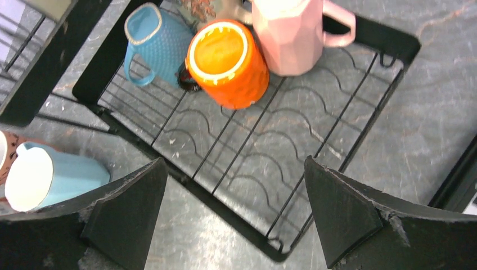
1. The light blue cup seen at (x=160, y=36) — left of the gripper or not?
Yes.
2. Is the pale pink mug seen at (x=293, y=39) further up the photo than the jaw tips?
Yes.
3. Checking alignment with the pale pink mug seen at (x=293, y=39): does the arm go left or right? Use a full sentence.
Measured against the claw, the pale pink mug seen at (x=293, y=39) lies right.
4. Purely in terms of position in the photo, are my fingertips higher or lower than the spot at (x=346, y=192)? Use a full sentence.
In the photo, the fingertips appear higher than the spot at (x=346, y=192).
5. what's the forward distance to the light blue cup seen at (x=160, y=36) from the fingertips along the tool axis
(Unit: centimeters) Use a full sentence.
The gripper's remaining advance to be level with the light blue cup seen at (x=160, y=36) is 19.2 cm.
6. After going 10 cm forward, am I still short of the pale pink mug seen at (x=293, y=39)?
Yes.
